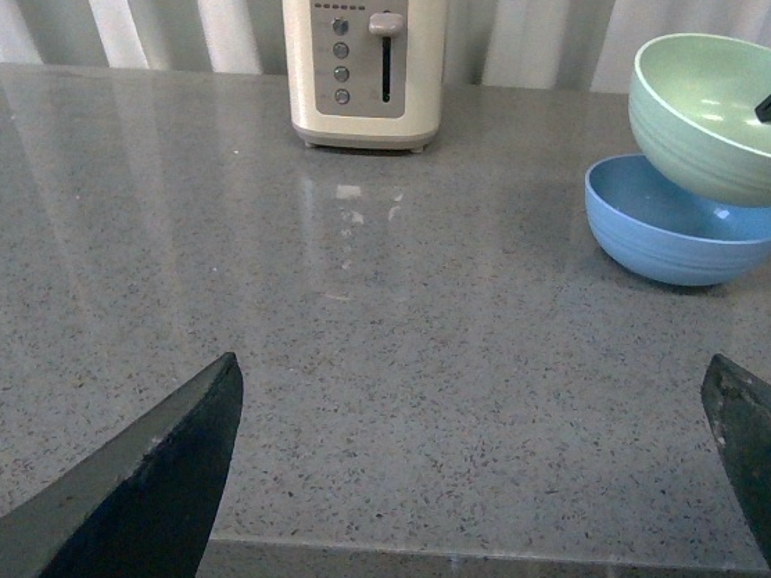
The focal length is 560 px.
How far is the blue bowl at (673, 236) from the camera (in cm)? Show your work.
Physical span ≈ 11.5 cm
Opposite edges: (585, 195), (763, 259)
Span in the image = √((763 - 585)² + (259 - 195)²) = 189 px
Depth = focal length · physical span / span in the image = 560 · 11.5 / 189 = 34.1 cm
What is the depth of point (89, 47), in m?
0.800
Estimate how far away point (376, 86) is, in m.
0.505
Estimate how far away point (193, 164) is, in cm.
52.9
